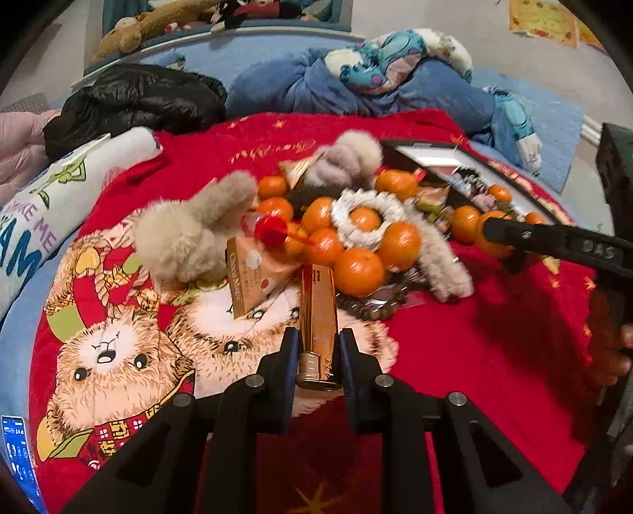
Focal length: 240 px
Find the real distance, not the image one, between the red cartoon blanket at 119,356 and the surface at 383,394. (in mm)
174 millimetres

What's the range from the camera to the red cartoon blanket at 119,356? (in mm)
123 millimetres

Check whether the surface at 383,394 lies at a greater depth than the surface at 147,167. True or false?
false

